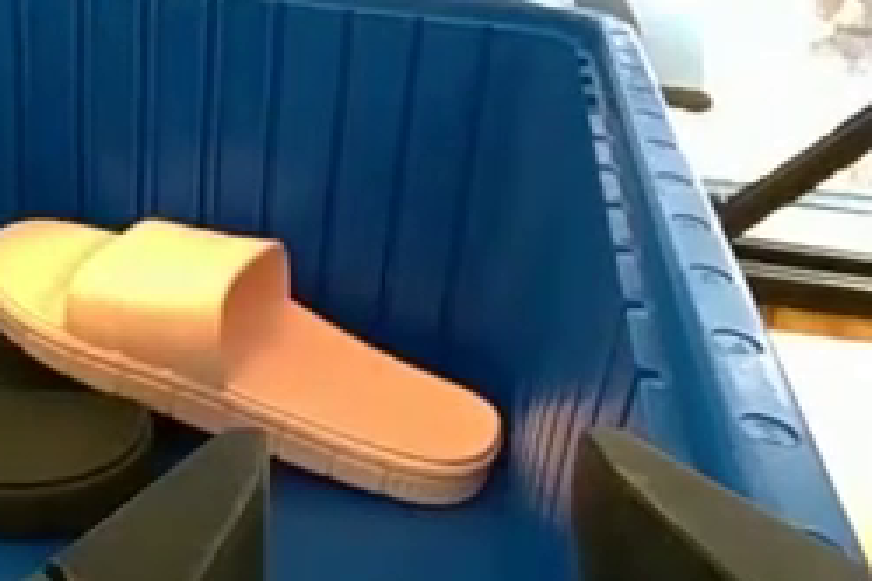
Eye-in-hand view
Q: Is the wide strap located at (x=183, y=285) too wide for a parallel gripper with a 0.05m stroke? (yes/no)
A: Yes
Q: Tell me: right or left, which way does the wide strap located at (x=183, y=285) have to move to be centred across the width of the photo?
A: Right
